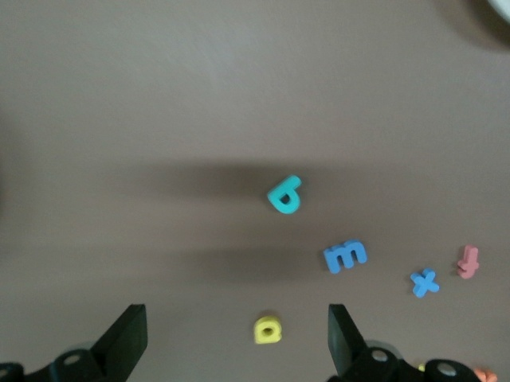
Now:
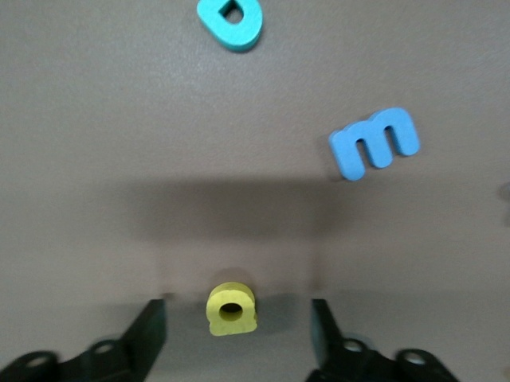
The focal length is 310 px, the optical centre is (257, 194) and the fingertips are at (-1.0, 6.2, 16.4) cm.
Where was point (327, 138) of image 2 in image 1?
[323, 252]
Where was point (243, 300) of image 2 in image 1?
[273, 326]
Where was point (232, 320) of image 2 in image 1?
[268, 335]
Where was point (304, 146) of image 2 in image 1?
[310, 254]
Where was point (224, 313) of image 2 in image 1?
[263, 332]
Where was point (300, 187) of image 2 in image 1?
[307, 273]
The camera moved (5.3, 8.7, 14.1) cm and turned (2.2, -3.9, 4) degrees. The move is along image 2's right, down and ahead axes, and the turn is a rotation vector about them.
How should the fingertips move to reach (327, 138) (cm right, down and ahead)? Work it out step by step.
Match in image 1: (323, 252)
Lens distortion: small
Corrected for the turn = (323, 252) rotated by (-2.2, 3.9, -4) degrees = (350, 260)
Disparity in y = 260 - 138 = 122 px
Pixels from centre = 260 - 194 = 66 px
Depth = (focal length × move down - pixels from centre × move ahead) / disparity = (310 × 8.7 - 66 × 14.1) / 122 = (2697 - 930.6) / 122 = 1766.4 / 122 = 14.5 cm
Right of the camera = (x - centre x) × depth / focal length = (327 - 257) × 14.5 / 310 = 3.3 cm
Down from the camera = (y - centre y) × depth / focal length = (138 - 194) × 14.5 / 310 = -2.6 cm
From the fingertips = (right, down, depth) - fingertips = (3.3, -2.6, 14.5) - (-1.0, 6.2, 16.4) = (4.3, -8.8, -1.9) cm
Between the fingers? no
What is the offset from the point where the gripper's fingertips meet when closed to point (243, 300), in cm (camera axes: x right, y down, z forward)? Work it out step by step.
Match in image 1: (273, 326)
Lens distortion: small
Corrected for the turn = (273, 326) rotated by (-2.2, 3.9, -4) degrees = (305, 339)
Disparity in x = 305 - 243 = 62 px
Pixels from centre = 305 - 257 = 48 px
Depth = (focal length × move right - pixels from centre × move ahead) / disparity = (310 × 5.3 - 48 × 14.1) / 62 = (1643 - 676.8) / 62 = 966.2 / 62 = 15.6 cm
Right of the camera = (x - centre x) × depth / focal length = (243 - 257) × 15.6 / 310 = -0.7 cm
Down from the camera = (y - centre y) × depth / focal length = (300 - 194) × 15.6 / 310 = 5.3 cm
From the fingertips = (right, down, depth) - fingertips = (-0.7, 5.3, 15.6) - (-1.0, 6.2, 16.4) = (0.3, -0.9, -0.8) cm
Between the fingers? yes
